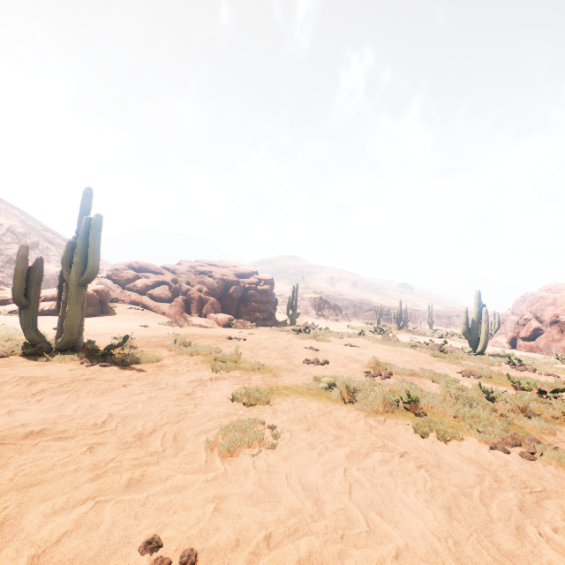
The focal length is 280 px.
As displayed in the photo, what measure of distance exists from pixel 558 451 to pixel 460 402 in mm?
1484

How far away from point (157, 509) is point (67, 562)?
1.67 feet

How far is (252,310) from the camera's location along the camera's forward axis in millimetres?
18938

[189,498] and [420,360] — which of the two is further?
[420,360]

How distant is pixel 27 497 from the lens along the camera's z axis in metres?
1.91

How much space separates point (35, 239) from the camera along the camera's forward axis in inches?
1695

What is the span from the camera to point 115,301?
1784 centimetres

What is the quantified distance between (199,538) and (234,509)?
308 mm

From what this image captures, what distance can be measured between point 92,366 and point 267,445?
4.27 metres

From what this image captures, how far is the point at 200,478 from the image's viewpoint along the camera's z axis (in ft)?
7.44

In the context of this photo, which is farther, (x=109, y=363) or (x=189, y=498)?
(x=109, y=363)

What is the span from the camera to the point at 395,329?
33094mm

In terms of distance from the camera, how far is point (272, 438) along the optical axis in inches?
119

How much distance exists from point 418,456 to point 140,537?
2699 mm

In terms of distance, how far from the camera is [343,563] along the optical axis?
165cm

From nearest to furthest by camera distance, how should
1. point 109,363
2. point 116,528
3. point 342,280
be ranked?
point 116,528 < point 109,363 < point 342,280

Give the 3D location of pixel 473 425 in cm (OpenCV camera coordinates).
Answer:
(271, 202, 400)

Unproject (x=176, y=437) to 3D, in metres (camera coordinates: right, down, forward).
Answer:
(-1.12, 1.63, 2.97)

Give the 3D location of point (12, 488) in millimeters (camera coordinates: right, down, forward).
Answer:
(-1884, 1440, 1974)

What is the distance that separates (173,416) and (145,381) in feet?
5.22

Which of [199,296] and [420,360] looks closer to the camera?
[420,360]

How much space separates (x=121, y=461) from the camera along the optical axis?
2439 mm

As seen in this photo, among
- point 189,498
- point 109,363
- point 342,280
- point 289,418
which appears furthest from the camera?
point 342,280
